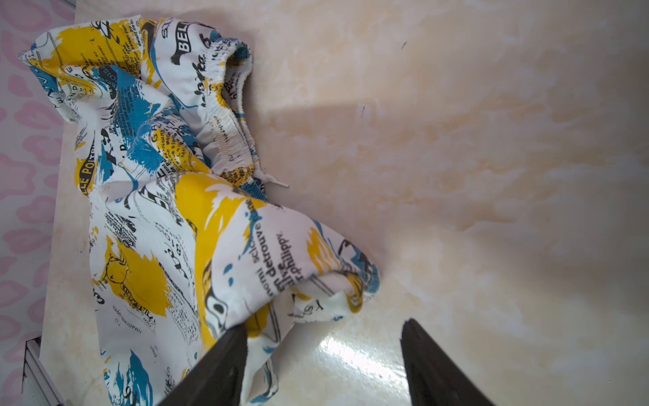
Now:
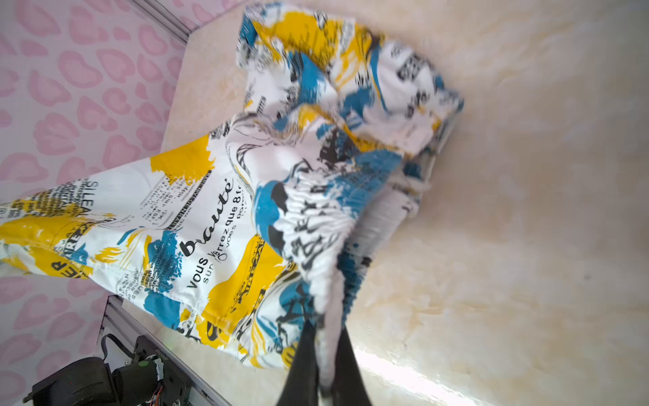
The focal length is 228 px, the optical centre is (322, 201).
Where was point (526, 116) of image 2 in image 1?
[495, 302]
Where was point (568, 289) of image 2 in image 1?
out of view
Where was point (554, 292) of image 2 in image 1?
out of view
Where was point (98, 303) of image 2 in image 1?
[13, 352]
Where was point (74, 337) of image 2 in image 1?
out of view
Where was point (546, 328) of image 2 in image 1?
out of view
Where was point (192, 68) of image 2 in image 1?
hidden
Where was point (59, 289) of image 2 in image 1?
out of view
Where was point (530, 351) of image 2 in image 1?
out of view
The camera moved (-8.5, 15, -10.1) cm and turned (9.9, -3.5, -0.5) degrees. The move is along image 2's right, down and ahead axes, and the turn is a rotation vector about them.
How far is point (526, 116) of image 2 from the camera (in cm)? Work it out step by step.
Same point in image 1: (495, 302)
Lens distortion: small
Corrected for the turn = (495, 302) rotated by (-9.9, 3.5, 0.5) degrees = (537, 363)
Shift in y = 363 - 116 = 247 px
Pixels from centre = 363 - 201 = 162 px
Depth = (focal length · move down - pixels from centre · move ahead) / shift = (228 · 15 - 162 · (-10.1)) / 247 = (3420 - (-1636.2)) / 247 = 5056.2 / 247 = 20.5 cm
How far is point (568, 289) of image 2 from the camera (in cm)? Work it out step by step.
Same point in image 1: out of view, so can't triangulate
Depth by eye ≈ 17.9 cm
